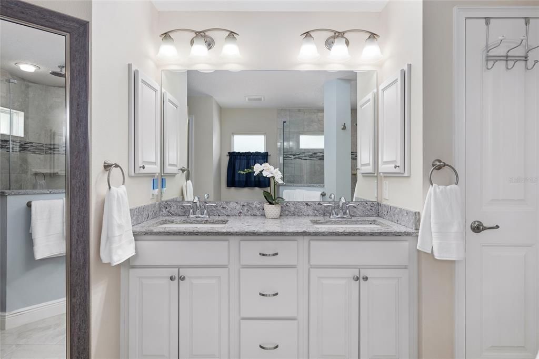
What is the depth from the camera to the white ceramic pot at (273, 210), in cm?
227.9
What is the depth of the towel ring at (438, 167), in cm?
166.8
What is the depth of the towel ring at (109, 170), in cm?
166.8
